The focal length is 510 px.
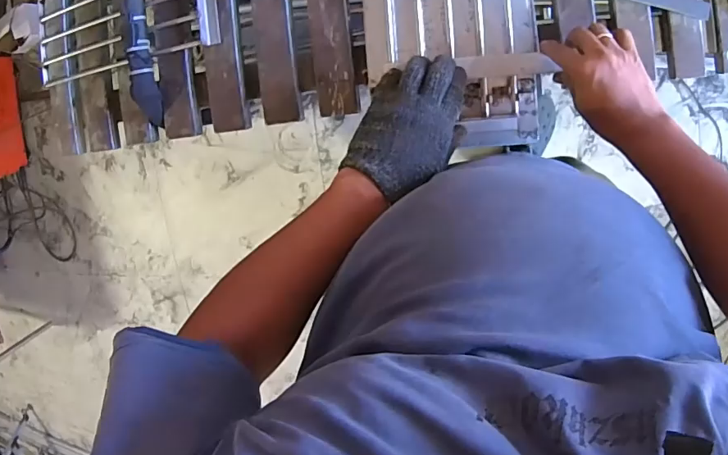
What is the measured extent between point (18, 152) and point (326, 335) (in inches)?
72.65

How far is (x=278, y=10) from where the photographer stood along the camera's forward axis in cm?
59.0

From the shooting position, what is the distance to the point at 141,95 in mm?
619

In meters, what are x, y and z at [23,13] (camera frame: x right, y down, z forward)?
(-1.211, -0.646, 1.329)

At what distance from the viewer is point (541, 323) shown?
0.298 meters

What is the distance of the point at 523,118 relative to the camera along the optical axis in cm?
57.6

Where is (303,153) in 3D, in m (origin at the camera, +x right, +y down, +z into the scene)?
(-0.189, -0.227, 1.554)

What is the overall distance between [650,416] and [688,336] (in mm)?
119

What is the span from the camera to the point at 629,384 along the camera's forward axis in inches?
9.76

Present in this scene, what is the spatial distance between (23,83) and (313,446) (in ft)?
7.508

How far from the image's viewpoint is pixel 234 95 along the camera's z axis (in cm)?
63.4

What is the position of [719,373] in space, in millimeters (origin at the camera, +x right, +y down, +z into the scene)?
(204, 98, 237)

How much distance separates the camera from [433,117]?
0.498 meters

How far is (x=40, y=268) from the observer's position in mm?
1956

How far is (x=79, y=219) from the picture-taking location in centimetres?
180.8

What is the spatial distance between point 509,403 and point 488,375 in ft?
0.071
